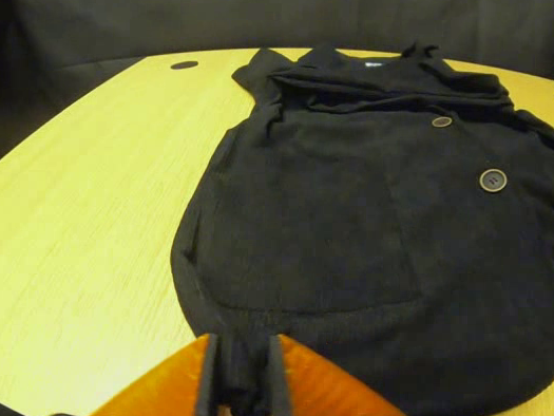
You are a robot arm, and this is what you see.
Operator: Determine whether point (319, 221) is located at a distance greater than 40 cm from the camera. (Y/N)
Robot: N.
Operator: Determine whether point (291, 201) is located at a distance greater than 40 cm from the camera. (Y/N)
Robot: N.
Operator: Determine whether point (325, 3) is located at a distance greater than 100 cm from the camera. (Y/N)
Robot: N.
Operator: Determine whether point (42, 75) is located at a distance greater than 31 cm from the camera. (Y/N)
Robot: Y.
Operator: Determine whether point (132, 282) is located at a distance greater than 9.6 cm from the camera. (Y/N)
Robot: Y.
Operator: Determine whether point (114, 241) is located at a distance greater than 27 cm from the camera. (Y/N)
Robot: N.
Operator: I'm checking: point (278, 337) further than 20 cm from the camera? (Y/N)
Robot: N.
